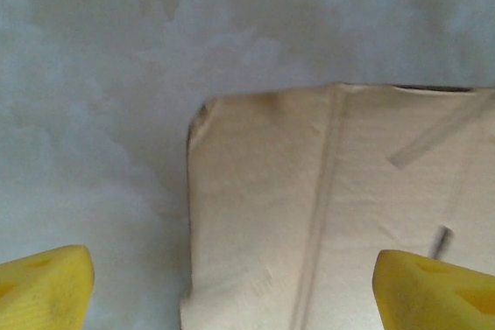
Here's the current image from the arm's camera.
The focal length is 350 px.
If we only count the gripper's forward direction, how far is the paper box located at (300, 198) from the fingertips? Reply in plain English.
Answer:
To be level with the paper box located at (300, 198), the gripper must still advance 75 mm.
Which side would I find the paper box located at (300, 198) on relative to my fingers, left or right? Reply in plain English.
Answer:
In this image, the paper box located at (300, 198) sits on the gripper's right.
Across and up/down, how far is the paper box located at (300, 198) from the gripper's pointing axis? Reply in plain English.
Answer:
The alignment correction needed for the paper box located at (300, 198) in the tool frame is 34 mm right and 31 mm down.
